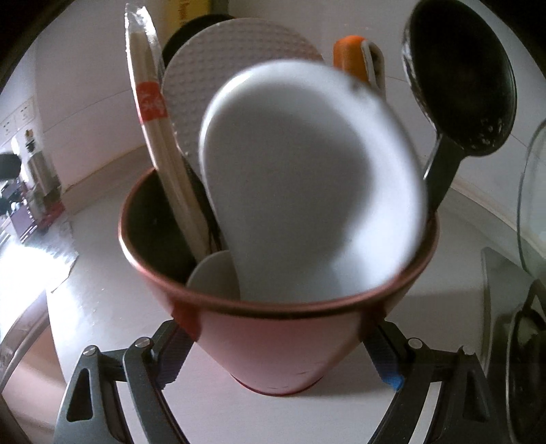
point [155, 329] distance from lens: 13.0 cm
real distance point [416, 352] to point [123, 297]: 20.8 cm
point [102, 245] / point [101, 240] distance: 1.1 cm
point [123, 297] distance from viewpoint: 14.6 cm
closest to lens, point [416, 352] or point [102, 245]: point [416, 352]
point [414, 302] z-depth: 15.4 cm
